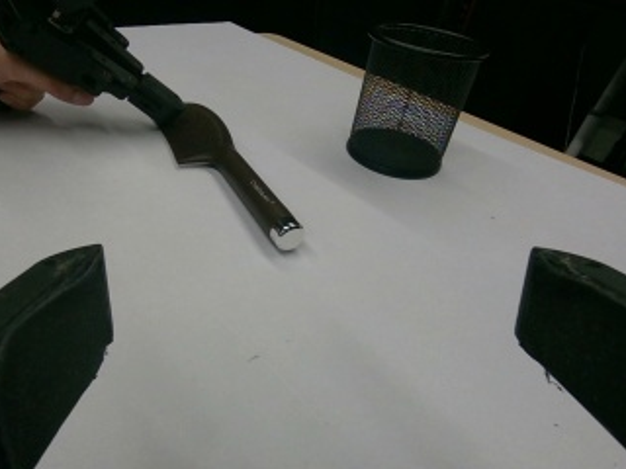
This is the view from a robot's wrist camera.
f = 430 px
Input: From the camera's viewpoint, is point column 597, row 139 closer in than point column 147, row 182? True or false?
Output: False.
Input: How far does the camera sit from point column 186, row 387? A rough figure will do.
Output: About 7 inches.
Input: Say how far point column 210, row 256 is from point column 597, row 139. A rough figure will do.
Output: About 64 inches.
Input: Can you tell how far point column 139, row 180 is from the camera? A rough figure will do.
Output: About 11 inches.
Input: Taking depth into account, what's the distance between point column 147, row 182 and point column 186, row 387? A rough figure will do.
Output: About 6 inches.
